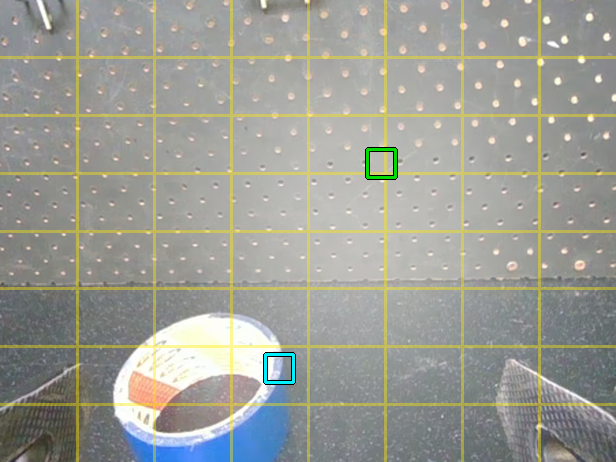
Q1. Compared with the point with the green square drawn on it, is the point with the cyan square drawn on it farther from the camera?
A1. No.

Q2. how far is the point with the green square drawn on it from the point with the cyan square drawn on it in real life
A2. About 16.7 cm.

